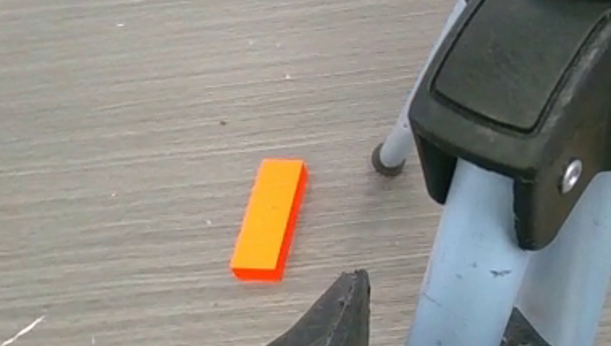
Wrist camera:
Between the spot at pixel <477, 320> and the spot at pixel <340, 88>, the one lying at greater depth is the spot at pixel <340, 88>.
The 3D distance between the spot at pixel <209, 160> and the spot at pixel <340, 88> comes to 98 millimeters.
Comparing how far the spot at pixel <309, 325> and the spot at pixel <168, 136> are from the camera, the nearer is the spot at pixel <309, 325>.
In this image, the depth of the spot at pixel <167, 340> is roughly 379 millimeters.
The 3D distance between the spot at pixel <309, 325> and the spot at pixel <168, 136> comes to 376 millimeters.
